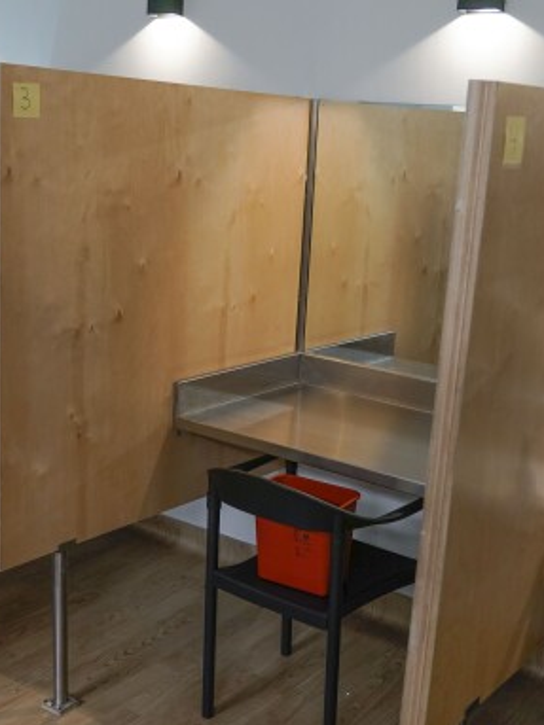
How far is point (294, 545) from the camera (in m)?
2.230
